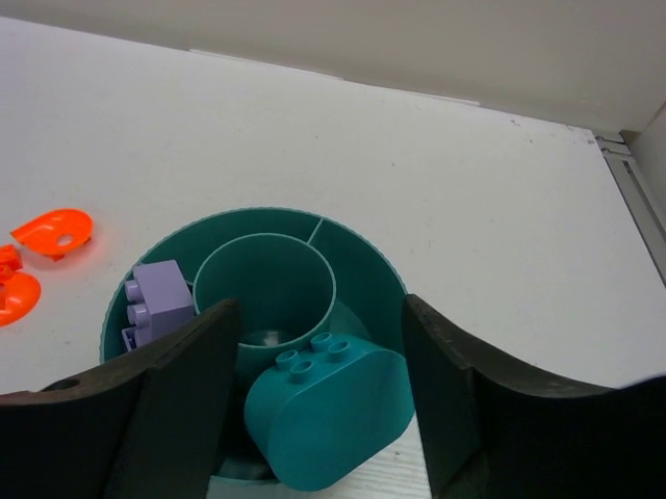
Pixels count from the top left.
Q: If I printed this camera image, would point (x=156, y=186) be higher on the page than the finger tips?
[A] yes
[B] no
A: [A] yes
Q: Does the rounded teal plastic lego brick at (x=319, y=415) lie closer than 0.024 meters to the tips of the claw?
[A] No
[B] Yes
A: [A] No
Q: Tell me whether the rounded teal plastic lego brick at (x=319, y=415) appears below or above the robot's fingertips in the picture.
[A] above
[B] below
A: [B] below
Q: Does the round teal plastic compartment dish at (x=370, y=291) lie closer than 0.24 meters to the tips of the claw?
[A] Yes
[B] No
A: [A] Yes
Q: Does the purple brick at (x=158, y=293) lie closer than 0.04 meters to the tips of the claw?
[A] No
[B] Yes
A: [A] No
